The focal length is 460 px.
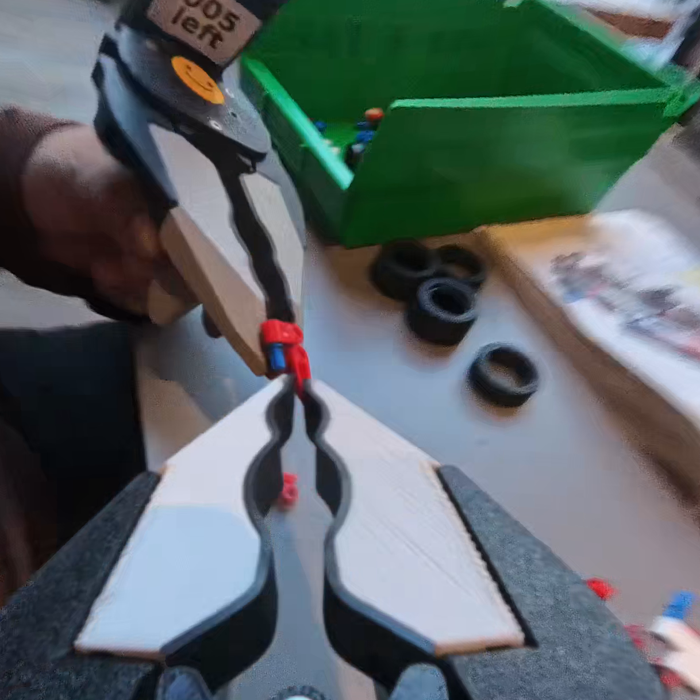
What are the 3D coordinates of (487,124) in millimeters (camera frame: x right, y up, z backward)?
(82, 134, -332)

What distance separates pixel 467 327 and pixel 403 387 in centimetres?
6.0

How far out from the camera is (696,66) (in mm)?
656

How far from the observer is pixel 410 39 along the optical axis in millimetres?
491

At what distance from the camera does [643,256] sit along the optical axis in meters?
0.44

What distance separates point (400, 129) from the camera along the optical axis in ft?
0.99

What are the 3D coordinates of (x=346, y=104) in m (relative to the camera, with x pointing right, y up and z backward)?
(-0.010, 0.226, -0.499)

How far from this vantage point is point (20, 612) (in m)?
0.06

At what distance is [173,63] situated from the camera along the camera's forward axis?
0.712ft

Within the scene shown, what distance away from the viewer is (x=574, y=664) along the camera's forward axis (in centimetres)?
5.9

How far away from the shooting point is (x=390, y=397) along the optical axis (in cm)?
27.9

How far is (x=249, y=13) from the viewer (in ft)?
0.72

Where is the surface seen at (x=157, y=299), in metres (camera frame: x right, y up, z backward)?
(-0.084, 0.019, -0.197)

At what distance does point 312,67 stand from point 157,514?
470 mm

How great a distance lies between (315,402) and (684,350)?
1.010 ft
